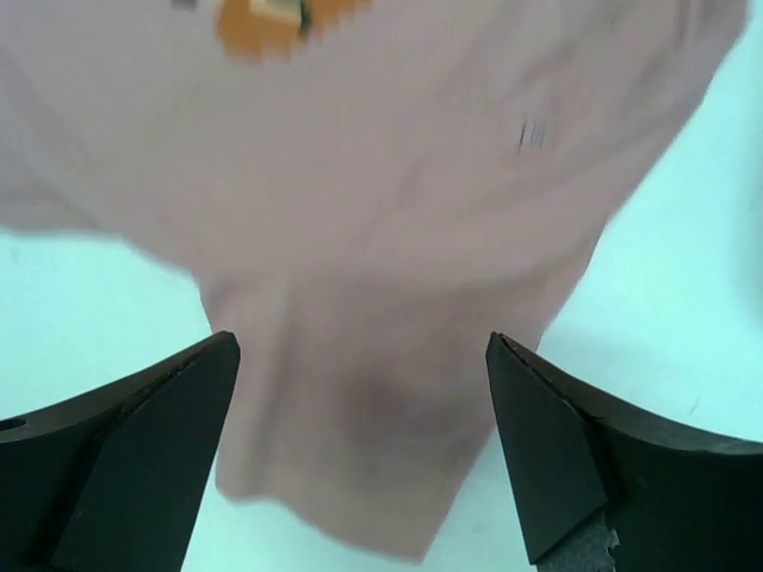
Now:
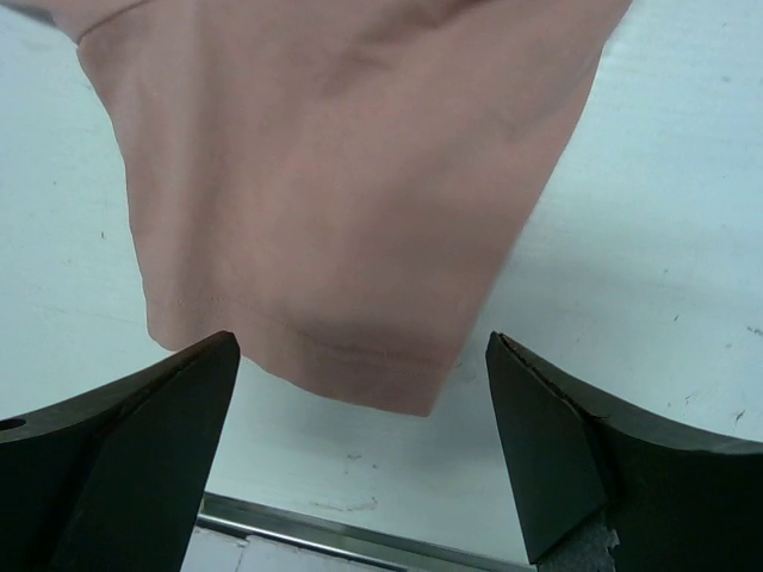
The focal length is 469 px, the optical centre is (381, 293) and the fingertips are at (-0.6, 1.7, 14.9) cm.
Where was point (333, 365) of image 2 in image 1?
[351, 517]
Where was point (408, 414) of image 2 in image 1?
[406, 561]
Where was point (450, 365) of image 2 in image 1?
[444, 515]
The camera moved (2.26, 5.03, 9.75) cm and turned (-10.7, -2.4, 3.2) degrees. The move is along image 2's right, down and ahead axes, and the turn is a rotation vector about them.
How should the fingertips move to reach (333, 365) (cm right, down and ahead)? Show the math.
Same point in image 1: (351, 517)
Lens distortion: small
Without the rotation = (351, 517) rotated by (10.7, 2.4, -3.2) degrees = (381, 418)
Shift in y = 418 − 365 = 53 px
Pixels from centre = 418 − 293 = 125 px
Depth = (focal length × move down − pixels from centre × move ahead) / shift = (469 × 5.03 − 125 × 9.75) / 53 = (2359.07 − 1218.75) / 53 = 1140.32 / 53 = 21.5 cm
Right of the camera = (x − centre x) × depth / focal length = (333 − 381) × 21.5 / 469 = -2.2 cm
Down from the camera = (y − centre y) × depth / focal length = (365 − 293) × 21.5 / 469 = 3.3 cm
Offset = (right, down, depth) − fingertips = (-2.2, 3.3, 21.5) − (-0.6, 1.7, 14.9) = (-1.6, 1.6, 6.6) cm
If I closed now, would that point be between the fingertips? no
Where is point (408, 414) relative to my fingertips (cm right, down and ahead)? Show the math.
Same point in image 1: (406, 561)
Lens distortion: small, but the parallax is too slight for a reliable depth
Depth by eye ≈ 21.5 cm
Right of the camera = (x − centre x) × depth / focal length = (408 − 381) × 21.5 / 469 = 1.2 cm
Down from the camera = (y − centre y) × depth / focal length = (414 − 293) × 21.5 / 469 = 5.5 cm
Offset = (right, down, depth) − fingertips = (1.2, 5.5, 21.5) − (-0.6, 1.7, 14.9) = (1.8, 3.8, 6.6) cm
If I closed now, would that point be between the fingertips? no
